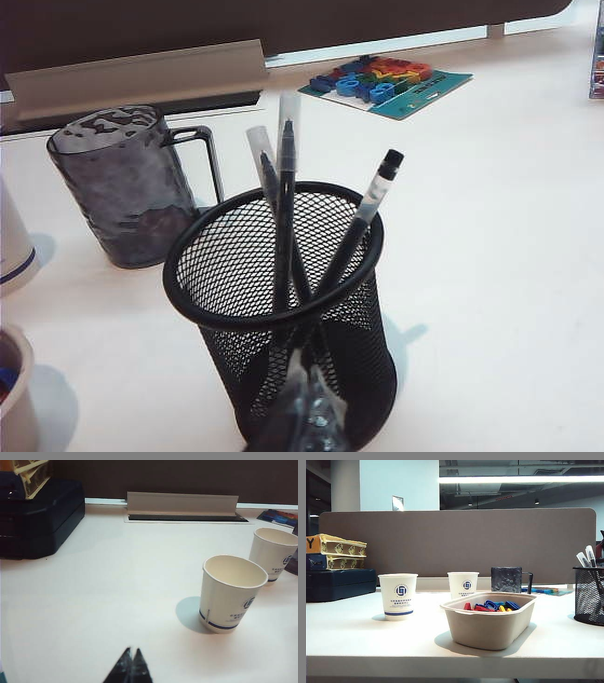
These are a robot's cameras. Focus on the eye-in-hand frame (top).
| the container located at (x=220, y=274) lateral side relative to the gripper | Left. |
| the container located at (x=220, y=274) offset from the gripper tips along pointing direction | 115 millimetres. |
